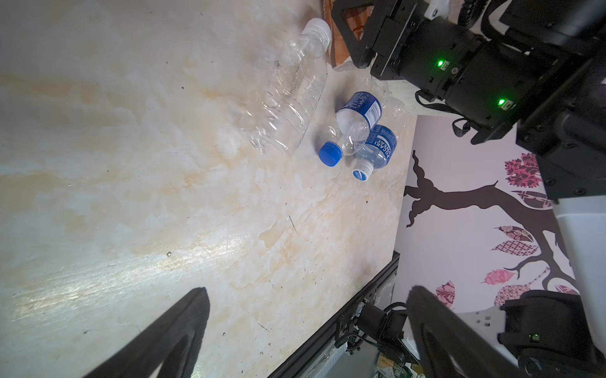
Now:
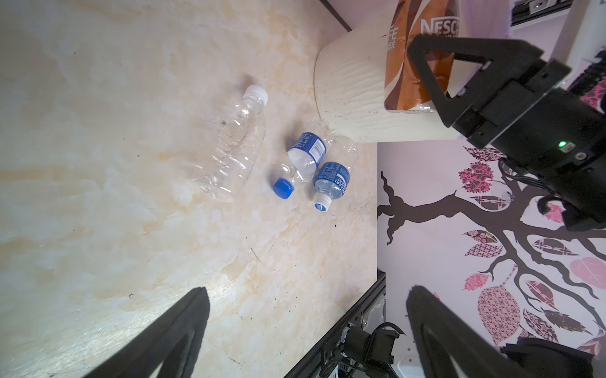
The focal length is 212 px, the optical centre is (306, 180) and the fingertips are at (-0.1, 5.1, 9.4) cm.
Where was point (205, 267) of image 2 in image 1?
[244, 230]
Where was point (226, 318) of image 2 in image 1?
[259, 285]
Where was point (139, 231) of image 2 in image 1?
[180, 182]
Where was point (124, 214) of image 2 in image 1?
[164, 159]
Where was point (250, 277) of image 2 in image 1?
[285, 246]
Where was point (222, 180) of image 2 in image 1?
[271, 134]
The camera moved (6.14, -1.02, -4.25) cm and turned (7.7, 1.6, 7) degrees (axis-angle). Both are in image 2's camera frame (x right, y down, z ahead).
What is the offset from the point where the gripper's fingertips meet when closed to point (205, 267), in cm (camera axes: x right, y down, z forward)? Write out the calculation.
Same point in image 1: (244, 230)
Lens distortion: small
Without the rotation = (244, 230) rotated by (-7.7, -1.6, -7) degrees = (243, 270)
Shift in x = 243 - 205 = 38 px
Pixels from centre = 243 - 306 = -63 px
Depth = (focal length * move right - pixels from centre * move ahead) / shift = (212 * 6.14 - (-63) * (-4.25)) / 38 = (1301.68 - 267.75) / 38 = 1033.93 / 38 = 27.2 cm
Right of the camera: about -13.0 cm
Down from the camera: about 10.5 cm
Offset = (right, down, depth) - fingertips = (-13.0, 10.5, 27.2) - (-0.1, 5.1, 9.4) = (-12.9, 5.4, 17.8) cm
Would the fingertips close on that exact spot? no
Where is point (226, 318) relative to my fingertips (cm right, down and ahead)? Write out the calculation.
Same point in image 1: (259, 285)
Lens distortion: small
Without the rotation = (259, 285) rotated by (-7.7, -1.6, -7) degrees = (265, 330)
Shift in x = 265 - 226 = 39 px
Pixels from centre = 265 - 306 = -41 px
Depth = (focal length * move right - pixels from centre * move ahead) / shift = (212 * 6.14 - (-41) * (-4.25)) / 39 = (1301.68 - 174.25) / 39 = 1127.43 / 39 = 28.9 cm
Right of the camera: about -11.0 cm
Down from the camera: about 17.7 cm
Offset = (right, down, depth) - fingertips = (-11.0, 17.7, 28.9) - (-0.1, 5.1, 9.4) = (-10.9, 12.6, 19.5) cm
Would the fingertips close on that exact spot? no
